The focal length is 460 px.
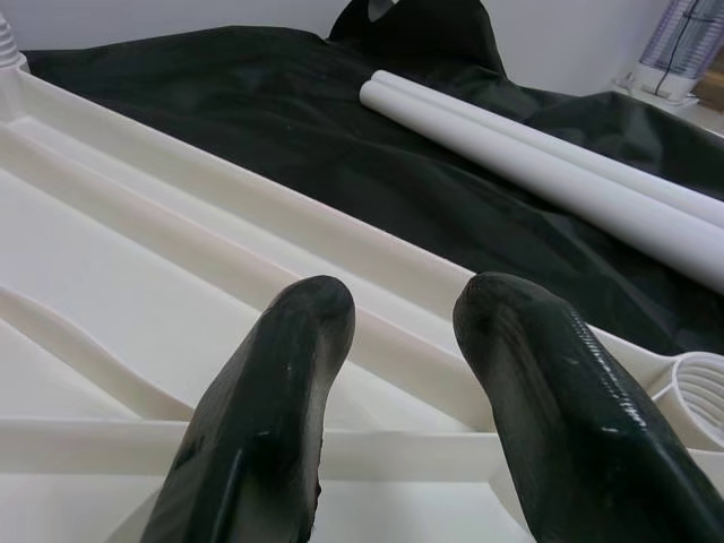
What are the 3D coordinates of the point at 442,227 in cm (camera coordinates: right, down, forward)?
(5.7, -3.0, 34.4)

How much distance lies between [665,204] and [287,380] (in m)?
0.367

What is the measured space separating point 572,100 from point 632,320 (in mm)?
352

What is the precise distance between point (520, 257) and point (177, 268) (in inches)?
8.78

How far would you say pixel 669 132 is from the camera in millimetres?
485

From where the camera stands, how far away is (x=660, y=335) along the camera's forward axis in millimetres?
280

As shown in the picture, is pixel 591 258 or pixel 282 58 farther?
pixel 282 58

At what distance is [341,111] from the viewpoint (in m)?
0.479

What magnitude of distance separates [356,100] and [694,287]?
14.29 inches

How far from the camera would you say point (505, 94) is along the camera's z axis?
1.803 ft

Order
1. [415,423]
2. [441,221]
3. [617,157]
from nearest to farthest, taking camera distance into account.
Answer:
[415,423] → [441,221] → [617,157]

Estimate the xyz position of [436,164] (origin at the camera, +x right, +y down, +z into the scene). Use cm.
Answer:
(6.1, -9.1, 40.2)

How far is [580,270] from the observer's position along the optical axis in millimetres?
317

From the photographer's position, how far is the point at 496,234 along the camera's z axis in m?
0.340

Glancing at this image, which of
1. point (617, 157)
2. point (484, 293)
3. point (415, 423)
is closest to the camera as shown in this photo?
point (484, 293)

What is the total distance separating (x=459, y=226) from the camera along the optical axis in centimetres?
34.6

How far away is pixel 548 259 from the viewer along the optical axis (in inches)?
12.68

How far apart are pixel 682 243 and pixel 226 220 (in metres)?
0.318

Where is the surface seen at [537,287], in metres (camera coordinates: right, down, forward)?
(0.030, 0.003, 0.080)

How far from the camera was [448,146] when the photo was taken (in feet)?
1.399

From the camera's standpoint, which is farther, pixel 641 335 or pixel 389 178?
pixel 389 178

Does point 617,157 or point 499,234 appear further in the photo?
point 617,157

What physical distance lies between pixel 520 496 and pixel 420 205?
0.996 feet
